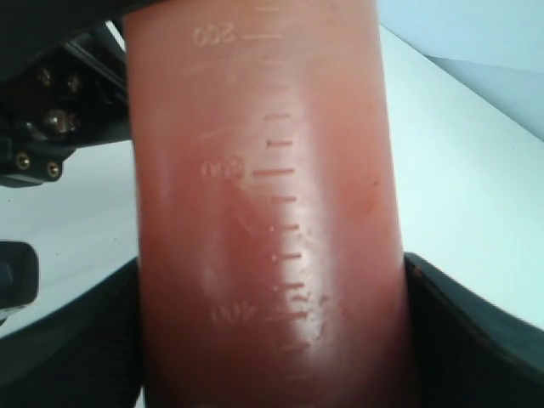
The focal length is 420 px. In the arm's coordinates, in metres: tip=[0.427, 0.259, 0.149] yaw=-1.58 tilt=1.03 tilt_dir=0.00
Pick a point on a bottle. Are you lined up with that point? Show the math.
Bottle: pixel (274, 308)
Where the gripper would land if lowered straight down: (276, 305)
Offset right in the picture ≈ -0.002 m
Offset up in the picture ≈ -0.018 m
Picture right, in the arm's axes = (cos(yaw), sin(yaw)) = (cos(-1.58), sin(-1.58)) = (-0.009, -1.000)
Picture up, in the arm's axes = (-sin(yaw), cos(yaw)) = (1.000, -0.009)
Move = offset right × picture right + offset up × picture up = -0.002 × (-0.009, -1.000) + (-0.018) × (1.000, -0.009) = (-0.018, 0.002) m
Target = tip + move = (0.427, 0.259) + (-0.018, 0.002) = (0.409, 0.261) m
Distance to move = √((-0.018)² + 0.002²) = 0.018 m
Lined up (within 0.02 m)? 0.018 < 0.02, so yes
